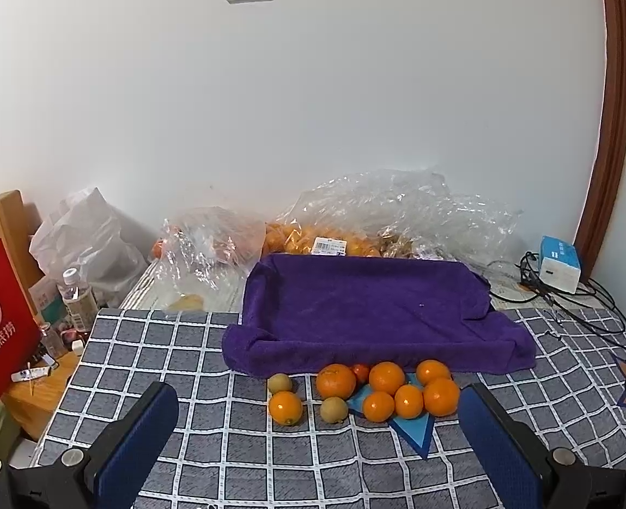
I'd like to know which is nearer the camera: the purple towel at pixel (369, 303) or the grey checked cloth at pixel (325, 500).
the grey checked cloth

I'd like to know which is nearer the camera: the blue-and-white box at pixel (560, 265) or the tight group at pixel (388, 378).
the tight group

I'd like to know which is nearer the camera: pixel (315, 25) or pixel (499, 438).
pixel (499, 438)

